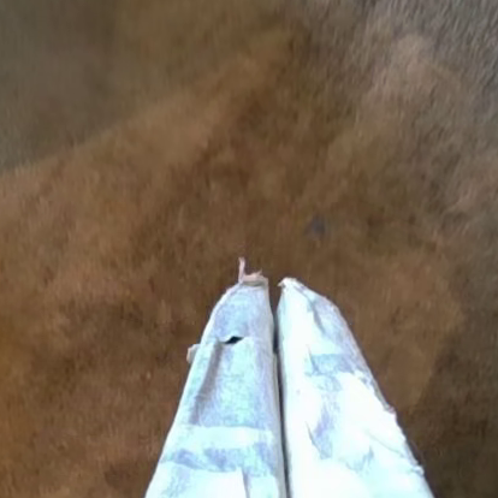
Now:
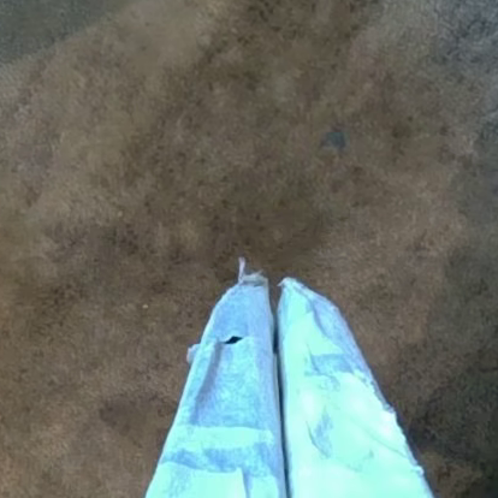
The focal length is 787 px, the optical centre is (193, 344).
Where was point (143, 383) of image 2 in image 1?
[145, 447]
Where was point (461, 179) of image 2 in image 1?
[428, 262]
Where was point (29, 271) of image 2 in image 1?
[44, 343]
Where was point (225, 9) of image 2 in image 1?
[220, 118]
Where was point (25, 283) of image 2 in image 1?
[40, 354]
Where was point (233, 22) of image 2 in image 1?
[227, 129]
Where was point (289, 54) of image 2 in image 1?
[275, 156]
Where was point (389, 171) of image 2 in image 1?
[365, 255]
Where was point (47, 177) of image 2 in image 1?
[63, 259]
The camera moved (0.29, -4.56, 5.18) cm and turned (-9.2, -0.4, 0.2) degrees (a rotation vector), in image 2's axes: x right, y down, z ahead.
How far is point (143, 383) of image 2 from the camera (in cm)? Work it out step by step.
In image 1: (145, 447)
Lens distortion: small
With the camera's turn undone = (145, 447) rotated by (9.2, 0.4, -0.2) degrees = (151, 320)
Disparity in y = 320 - 383 = -63 px
Pixels from centre = 320 - 344 = -24 px
Depth = (focal length · move down - pixels from centre · move ahead) / disparity = (787 · (-4.56) - (-24) · 5.18) / (-63) = (-3588.72 - (-124.32)) / (-63) = -3464.4 / (-63) = 55.0 cm
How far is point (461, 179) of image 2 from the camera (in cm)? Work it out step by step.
In image 1: (428, 262)
Lens distortion: small
With the camera's turn undone = (428, 262) rotated by (9.2, 0.4, -0.2) degrees = (441, 130)
Disparity in y = 130 - 179 = -49 px
Pixels from centre = 130 - 344 = -214 px
Depth = (focal length · move down - pixels from centre · move ahead) / disparity = (787 · (-4.56) - (-214) · 5.18) / (-49) = (-3588.72 - (-1108.52)) / (-49) = -2480.2 / (-49) = 50.6 cm
